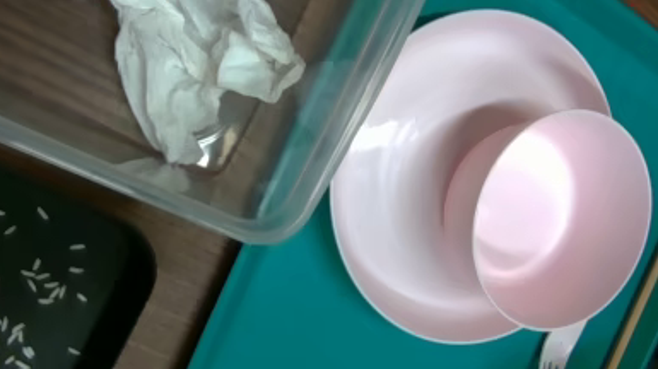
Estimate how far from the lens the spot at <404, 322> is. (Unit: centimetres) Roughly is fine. It's roughly 31 centimetres from the lens.
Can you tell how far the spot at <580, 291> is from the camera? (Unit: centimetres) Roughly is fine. Estimated at 33 centimetres.
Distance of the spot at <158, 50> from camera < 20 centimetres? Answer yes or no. no
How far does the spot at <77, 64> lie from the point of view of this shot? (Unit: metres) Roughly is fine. The depth is 0.25 metres.
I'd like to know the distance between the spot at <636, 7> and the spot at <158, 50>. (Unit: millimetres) Somewhere around 302 millimetres.
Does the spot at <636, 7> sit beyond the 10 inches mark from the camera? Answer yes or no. yes
